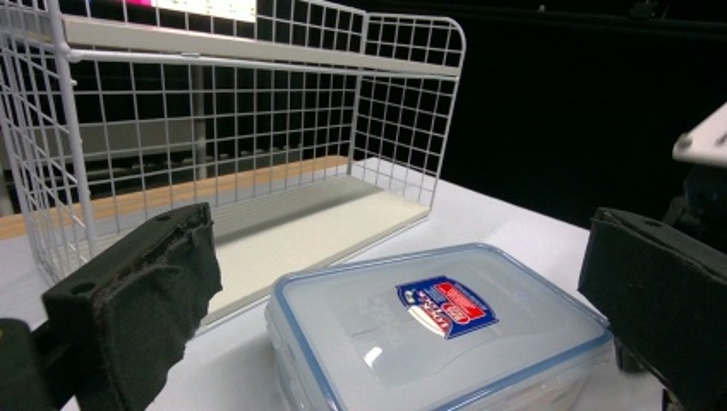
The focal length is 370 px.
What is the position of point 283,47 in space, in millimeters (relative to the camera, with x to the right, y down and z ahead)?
(-52, -104, 242)

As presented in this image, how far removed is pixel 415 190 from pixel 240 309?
1.206 ft

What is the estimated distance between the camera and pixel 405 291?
0.235m

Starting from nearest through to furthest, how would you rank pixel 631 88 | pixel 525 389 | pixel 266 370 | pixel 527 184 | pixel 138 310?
pixel 138 310 → pixel 525 389 → pixel 266 370 → pixel 631 88 → pixel 527 184

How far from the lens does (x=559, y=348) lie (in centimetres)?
20.4

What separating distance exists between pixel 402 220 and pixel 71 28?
0.366m

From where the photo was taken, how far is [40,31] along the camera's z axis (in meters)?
0.178

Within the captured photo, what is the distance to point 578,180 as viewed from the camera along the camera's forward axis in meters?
1.121

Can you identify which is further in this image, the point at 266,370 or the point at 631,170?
the point at 631,170

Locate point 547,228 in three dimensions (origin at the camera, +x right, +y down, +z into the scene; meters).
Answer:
(0.266, 0.033, 0.535)

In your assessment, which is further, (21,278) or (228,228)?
(228,228)

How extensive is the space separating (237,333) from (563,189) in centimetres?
114.1

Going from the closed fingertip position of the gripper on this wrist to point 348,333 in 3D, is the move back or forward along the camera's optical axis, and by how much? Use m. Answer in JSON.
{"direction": "forward", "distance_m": 0.086}

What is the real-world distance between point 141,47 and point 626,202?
4.057 feet

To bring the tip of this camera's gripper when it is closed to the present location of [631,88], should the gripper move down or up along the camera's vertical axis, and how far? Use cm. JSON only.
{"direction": "up", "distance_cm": 32.5}

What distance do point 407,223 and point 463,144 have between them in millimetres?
916

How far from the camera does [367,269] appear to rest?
0.833 feet

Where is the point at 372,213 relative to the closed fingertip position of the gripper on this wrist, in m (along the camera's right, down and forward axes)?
(0.002, 0.002, 0.358)

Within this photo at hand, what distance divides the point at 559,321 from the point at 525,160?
42.11 inches

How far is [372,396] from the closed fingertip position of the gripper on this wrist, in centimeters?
9.6

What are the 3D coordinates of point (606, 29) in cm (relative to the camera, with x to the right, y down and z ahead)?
(64.6, -47.0, 98.3)

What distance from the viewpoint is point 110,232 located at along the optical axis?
0.353 m

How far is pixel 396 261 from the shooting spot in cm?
26.7

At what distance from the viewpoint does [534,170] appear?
46.82 inches

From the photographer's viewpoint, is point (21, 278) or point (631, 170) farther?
point (631, 170)

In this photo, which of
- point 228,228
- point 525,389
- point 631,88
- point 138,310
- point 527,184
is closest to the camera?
point 138,310

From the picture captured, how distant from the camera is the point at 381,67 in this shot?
336 mm
